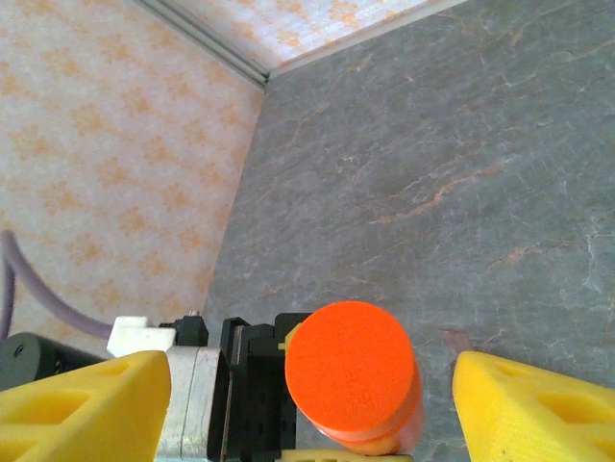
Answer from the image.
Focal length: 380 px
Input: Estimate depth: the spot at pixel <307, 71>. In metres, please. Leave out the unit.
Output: 0.721
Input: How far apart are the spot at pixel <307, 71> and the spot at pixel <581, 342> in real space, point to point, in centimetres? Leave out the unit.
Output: 61.7
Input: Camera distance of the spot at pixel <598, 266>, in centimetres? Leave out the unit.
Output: 31.7
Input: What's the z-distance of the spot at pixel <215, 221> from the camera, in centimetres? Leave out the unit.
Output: 82.3
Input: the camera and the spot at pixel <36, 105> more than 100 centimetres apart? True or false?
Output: False
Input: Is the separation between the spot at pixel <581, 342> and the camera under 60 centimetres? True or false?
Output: True
